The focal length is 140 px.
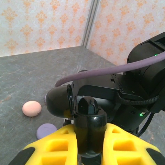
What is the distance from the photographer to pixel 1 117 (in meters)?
0.350

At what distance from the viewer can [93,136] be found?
74 millimetres

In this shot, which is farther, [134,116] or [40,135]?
[40,135]

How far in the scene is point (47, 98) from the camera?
8.3 centimetres

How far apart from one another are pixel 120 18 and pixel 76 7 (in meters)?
0.258

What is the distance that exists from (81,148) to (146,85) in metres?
0.117

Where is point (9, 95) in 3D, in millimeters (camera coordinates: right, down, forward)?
(-220, 40, 415)

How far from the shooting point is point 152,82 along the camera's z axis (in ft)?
0.488

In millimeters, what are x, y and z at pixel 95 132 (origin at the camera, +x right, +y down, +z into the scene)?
(7, 27, 74)

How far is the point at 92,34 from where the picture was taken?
2.997 feet

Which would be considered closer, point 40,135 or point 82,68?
point 40,135

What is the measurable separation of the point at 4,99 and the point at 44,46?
42.2 cm

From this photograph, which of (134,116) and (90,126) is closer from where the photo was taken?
(90,126)

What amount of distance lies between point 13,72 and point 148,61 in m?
0.496

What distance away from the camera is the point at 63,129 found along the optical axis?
0.080 meters

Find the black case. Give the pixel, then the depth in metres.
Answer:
(88, 130), 0.074 metres

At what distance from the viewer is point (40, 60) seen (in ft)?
2.083

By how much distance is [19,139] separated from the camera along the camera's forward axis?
1.032ft
